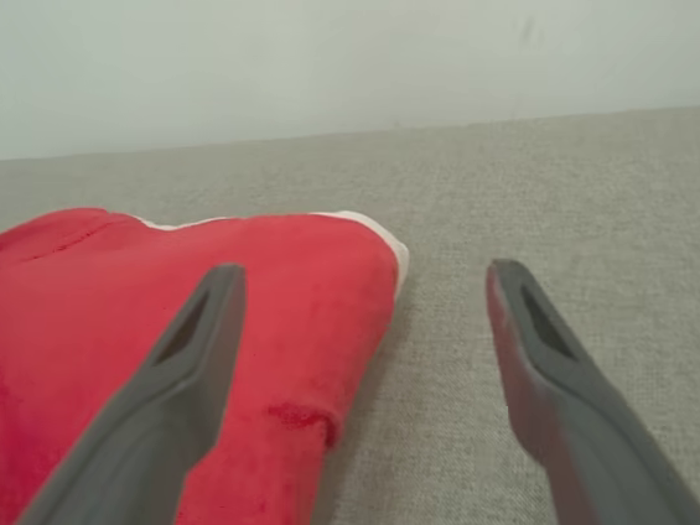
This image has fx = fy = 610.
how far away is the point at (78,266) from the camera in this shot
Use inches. 8.8
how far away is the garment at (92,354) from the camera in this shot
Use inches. 7.5
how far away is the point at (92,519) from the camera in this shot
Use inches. 2.6
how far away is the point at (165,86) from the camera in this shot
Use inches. 23.0
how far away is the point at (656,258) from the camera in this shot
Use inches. 8.7
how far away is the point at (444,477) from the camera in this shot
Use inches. 6.9
